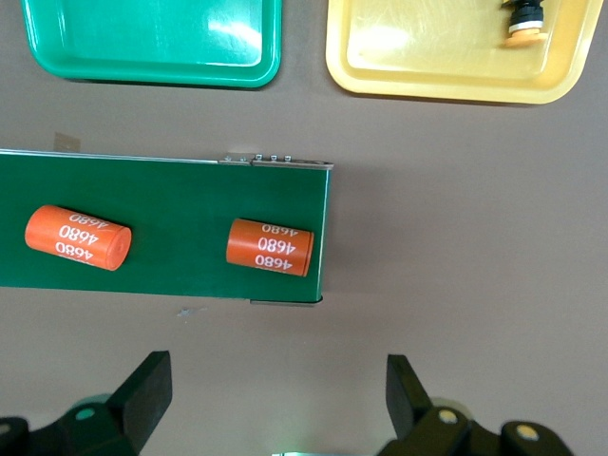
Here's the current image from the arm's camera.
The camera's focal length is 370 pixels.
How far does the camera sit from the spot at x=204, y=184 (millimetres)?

371 millimetres

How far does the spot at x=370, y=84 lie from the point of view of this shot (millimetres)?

381 millimetres

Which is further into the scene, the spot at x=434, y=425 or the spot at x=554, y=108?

the spot at x=554, y=108

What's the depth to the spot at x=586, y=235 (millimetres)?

464 millimetres

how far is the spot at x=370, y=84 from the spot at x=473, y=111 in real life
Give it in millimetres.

128 millimetres

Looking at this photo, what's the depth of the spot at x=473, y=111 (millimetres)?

413 millimetres

